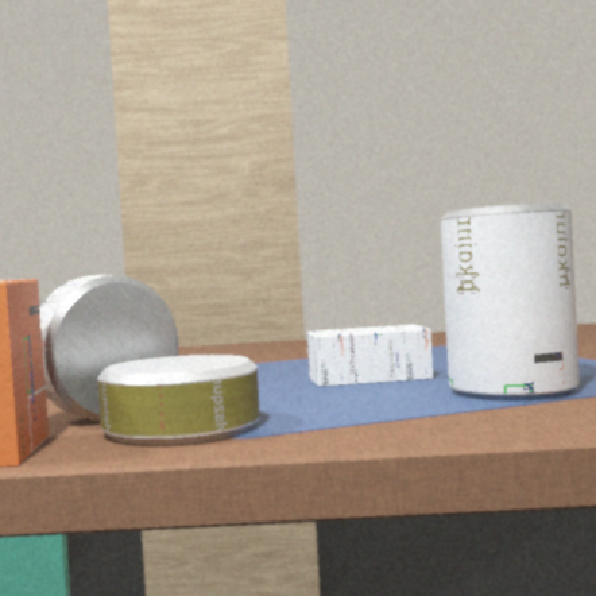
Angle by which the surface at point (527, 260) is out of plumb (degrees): 0
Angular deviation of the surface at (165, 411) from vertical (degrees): 0
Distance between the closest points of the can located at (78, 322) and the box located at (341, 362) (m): 0.105
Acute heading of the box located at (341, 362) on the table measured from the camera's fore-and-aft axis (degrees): 82
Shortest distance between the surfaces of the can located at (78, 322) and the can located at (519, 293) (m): 0.163
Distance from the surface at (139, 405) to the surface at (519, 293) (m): 0.219
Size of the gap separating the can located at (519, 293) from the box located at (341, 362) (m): 0.037
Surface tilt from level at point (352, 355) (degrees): 90
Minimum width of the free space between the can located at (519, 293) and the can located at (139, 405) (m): 0.124
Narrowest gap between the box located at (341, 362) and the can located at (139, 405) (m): 0.102
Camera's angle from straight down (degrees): 87
